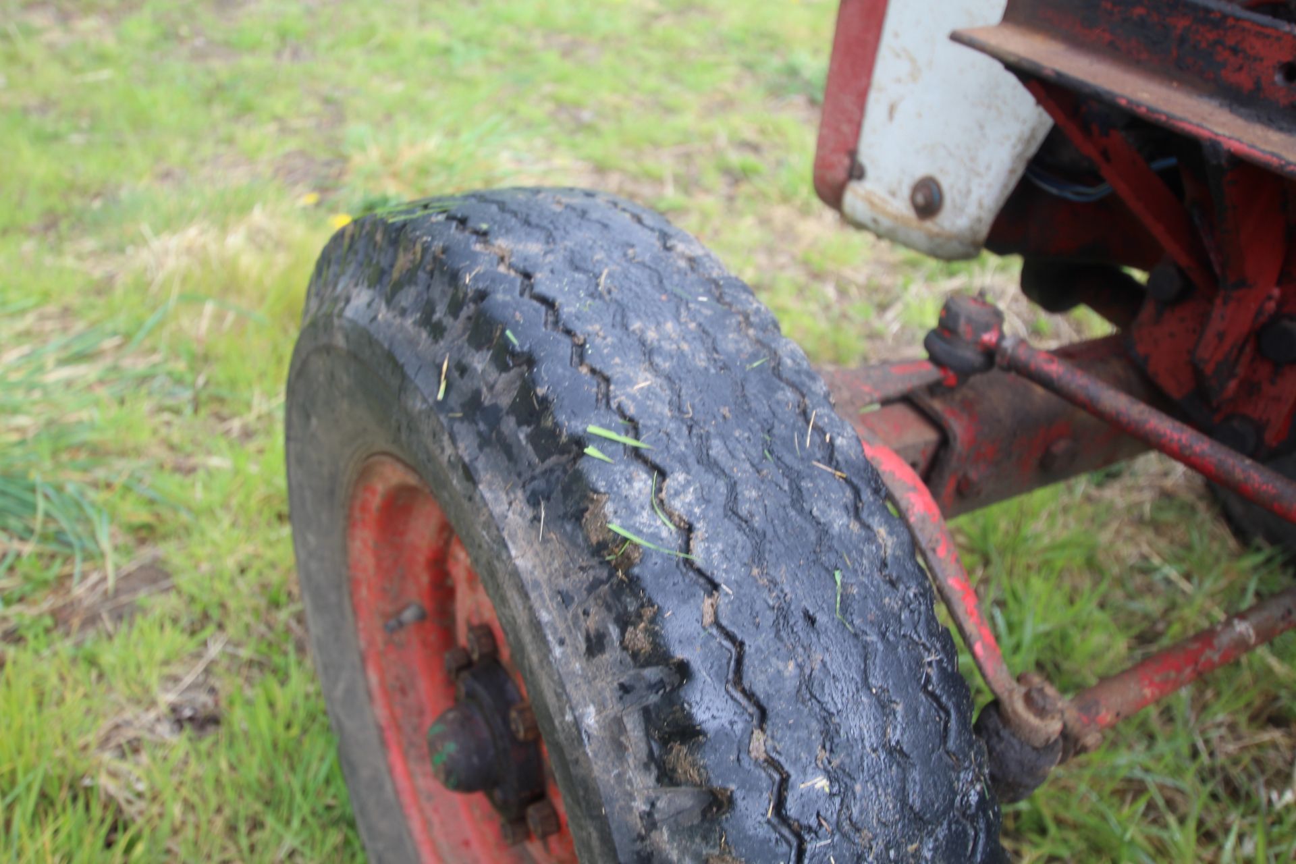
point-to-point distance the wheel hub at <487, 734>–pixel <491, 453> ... 24.3 centimetres
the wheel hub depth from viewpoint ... 91.0 centimetres
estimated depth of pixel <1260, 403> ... 92.6 centimetres
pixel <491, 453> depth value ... 76.2 centimetres
